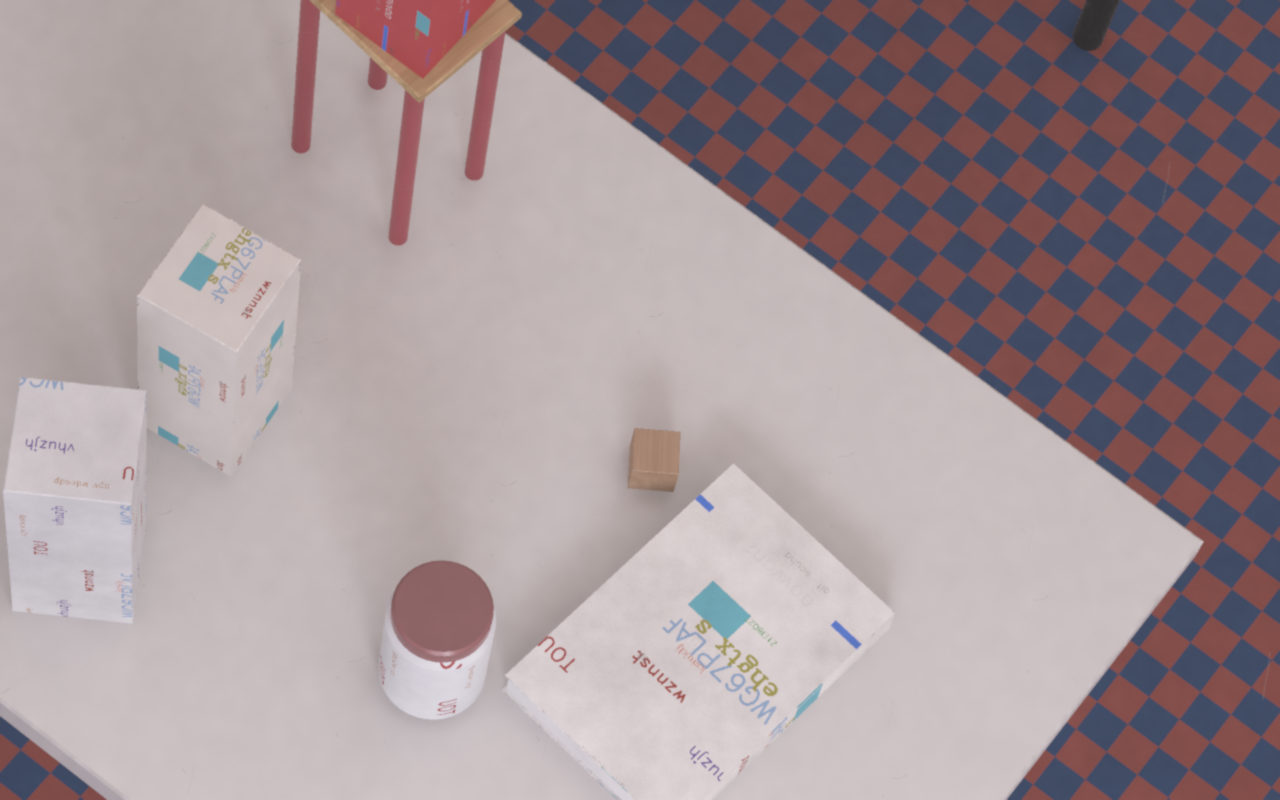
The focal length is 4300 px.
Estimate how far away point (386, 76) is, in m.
2.82
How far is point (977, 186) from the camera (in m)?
3.80
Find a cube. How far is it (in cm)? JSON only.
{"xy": [654, 460], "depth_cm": 271.3}
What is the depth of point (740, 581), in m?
2.69
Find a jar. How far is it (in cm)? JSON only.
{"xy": [437, 640], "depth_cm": 256.1}
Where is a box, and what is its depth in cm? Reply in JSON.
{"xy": [217, 338], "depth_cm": 254.0}
